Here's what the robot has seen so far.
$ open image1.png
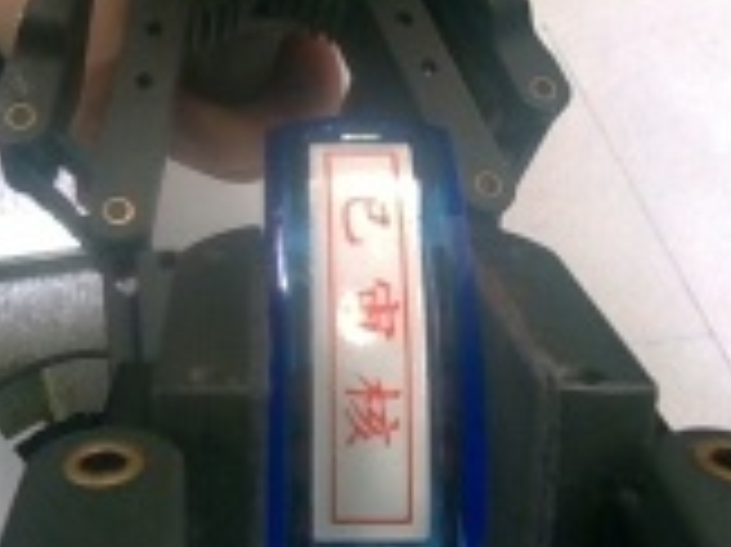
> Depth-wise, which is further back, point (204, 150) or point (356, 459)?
Point (204, 150).
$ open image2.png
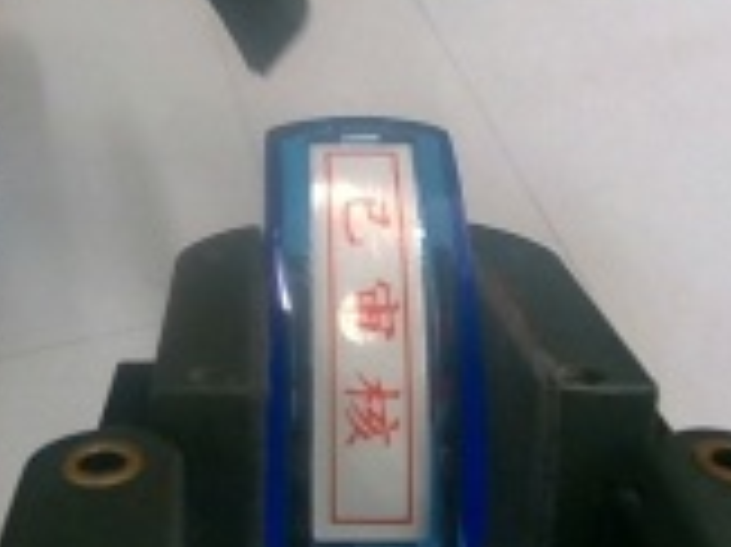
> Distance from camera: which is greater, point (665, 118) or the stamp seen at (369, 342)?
Point (665, 118).
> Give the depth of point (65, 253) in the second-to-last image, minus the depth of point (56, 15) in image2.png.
95.7 cm.
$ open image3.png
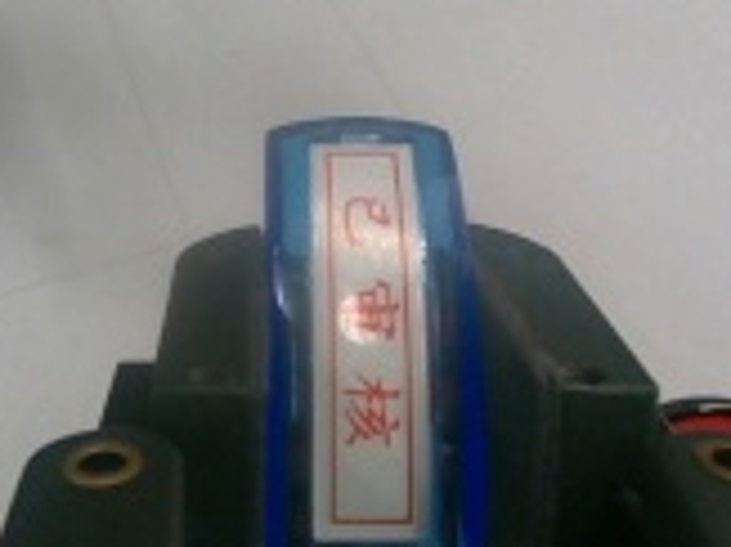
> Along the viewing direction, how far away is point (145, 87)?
38.4 cm.
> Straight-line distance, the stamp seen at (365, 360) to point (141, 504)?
3.1 cm.
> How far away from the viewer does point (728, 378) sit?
29.4 cm.
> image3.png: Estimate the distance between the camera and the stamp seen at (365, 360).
9.2 cm.
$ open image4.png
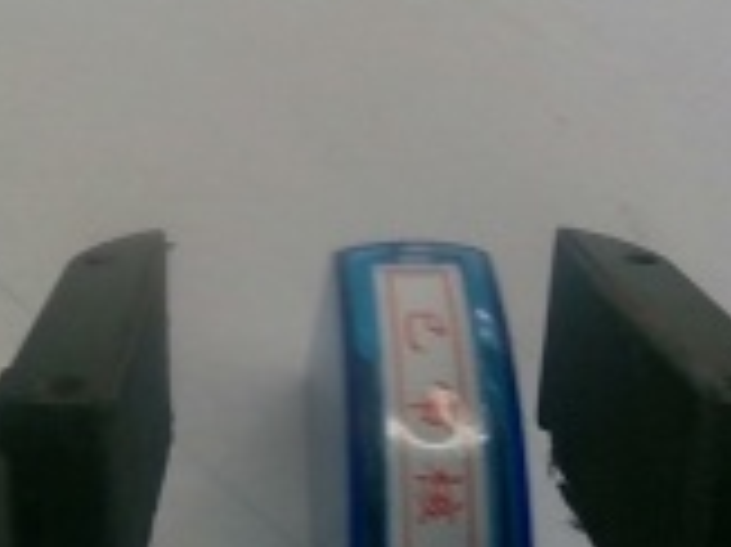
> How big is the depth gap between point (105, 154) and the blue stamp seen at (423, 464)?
7.7 cm.
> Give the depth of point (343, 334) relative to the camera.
11.3 cm.
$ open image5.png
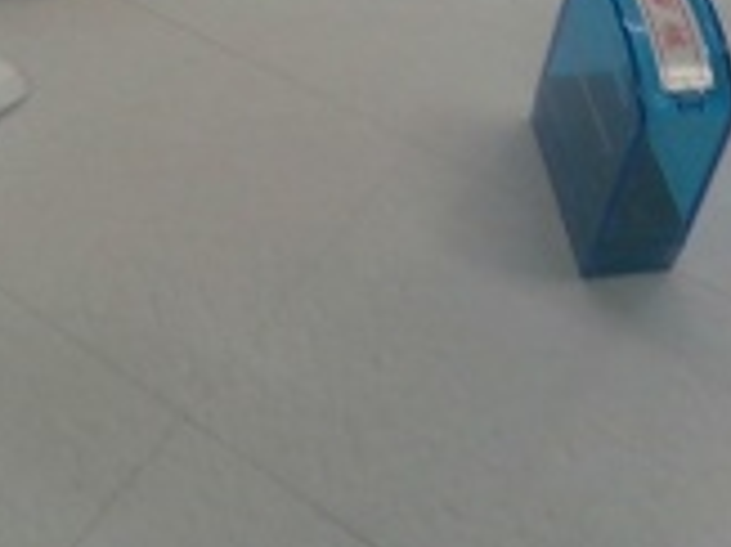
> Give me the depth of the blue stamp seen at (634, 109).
18.9 cm.
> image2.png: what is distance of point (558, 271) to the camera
9.7 cm.
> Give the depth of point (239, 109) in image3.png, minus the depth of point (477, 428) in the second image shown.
28.3 cm.
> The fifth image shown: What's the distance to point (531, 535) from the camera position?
19.5 cm.
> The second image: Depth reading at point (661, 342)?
31.7 cm.
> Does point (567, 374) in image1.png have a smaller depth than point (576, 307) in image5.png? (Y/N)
Y.
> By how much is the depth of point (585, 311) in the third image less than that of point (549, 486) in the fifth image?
11.1 cm.
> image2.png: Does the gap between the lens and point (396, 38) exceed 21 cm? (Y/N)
Y.
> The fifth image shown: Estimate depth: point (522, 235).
23.3 cm.
